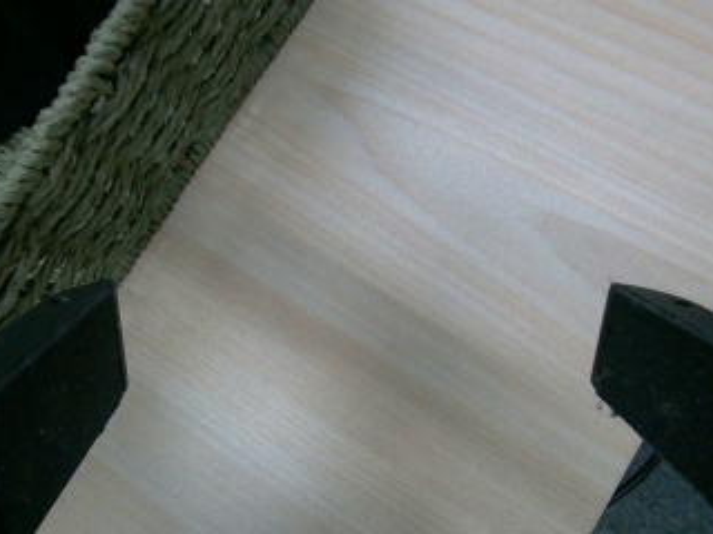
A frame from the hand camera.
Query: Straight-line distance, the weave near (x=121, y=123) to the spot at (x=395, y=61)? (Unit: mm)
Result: 97 millimetres
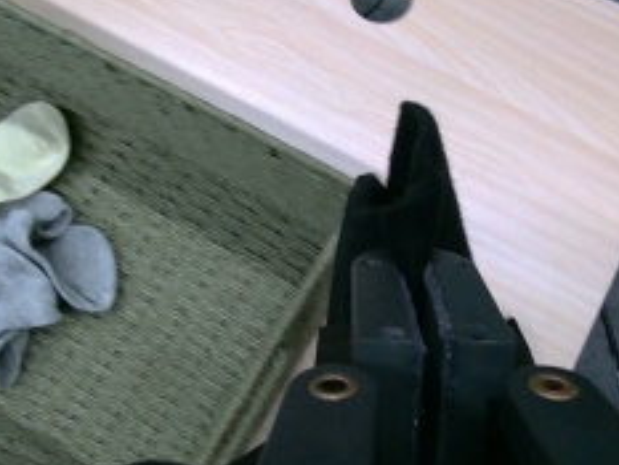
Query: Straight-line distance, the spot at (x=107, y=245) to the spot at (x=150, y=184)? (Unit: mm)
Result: 54 millimetres
